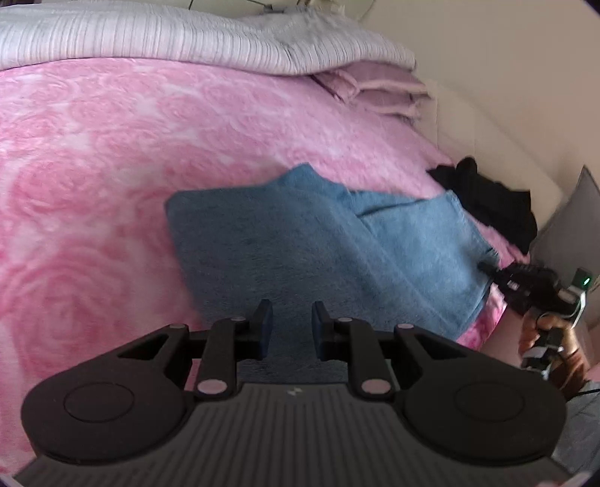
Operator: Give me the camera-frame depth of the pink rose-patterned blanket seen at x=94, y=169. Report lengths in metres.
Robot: 0.232 m
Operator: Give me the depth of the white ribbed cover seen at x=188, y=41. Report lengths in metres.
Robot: 0.513 m
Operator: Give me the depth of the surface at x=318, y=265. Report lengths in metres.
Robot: 0.238 m
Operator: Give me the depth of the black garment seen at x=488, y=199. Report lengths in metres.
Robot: 0.613 m
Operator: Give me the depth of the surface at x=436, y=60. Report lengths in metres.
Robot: 1.012 m
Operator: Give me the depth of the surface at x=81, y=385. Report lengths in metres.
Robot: 0.049 m
